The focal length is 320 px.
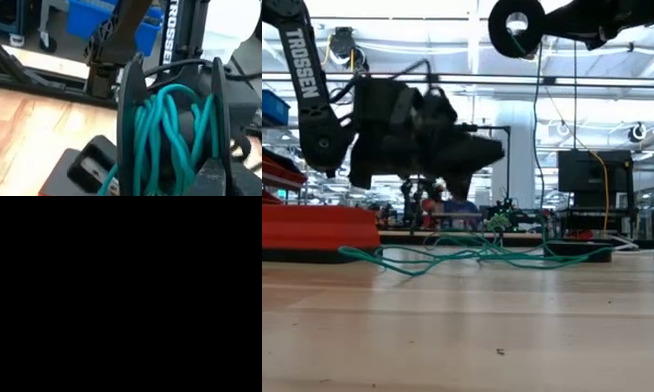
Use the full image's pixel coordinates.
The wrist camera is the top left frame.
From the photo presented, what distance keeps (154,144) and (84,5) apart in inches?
76.18

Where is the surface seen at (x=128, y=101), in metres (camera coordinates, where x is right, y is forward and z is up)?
(-0.001, 0.124, -0.001)

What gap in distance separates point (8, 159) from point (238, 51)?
11.878 feet

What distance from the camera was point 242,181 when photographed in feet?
0.27

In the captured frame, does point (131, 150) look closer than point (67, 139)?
Yes

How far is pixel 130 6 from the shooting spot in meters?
0.53

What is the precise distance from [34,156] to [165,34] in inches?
10.72

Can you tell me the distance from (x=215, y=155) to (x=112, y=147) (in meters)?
0.19

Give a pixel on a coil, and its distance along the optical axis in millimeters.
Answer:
[164, 147], 121 millimeters

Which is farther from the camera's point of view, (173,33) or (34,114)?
(34,114)

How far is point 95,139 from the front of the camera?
291 millimetres

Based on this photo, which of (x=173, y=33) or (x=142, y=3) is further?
(x=142, y=3)

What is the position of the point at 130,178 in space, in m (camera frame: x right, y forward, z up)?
(0.000, 0.120, -0.030)

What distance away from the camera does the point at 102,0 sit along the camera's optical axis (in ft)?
6.84

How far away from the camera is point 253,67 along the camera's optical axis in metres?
3.37

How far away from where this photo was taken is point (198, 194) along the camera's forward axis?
2.95 inches

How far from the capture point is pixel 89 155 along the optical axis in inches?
11.79

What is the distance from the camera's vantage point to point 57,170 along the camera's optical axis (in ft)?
1.37
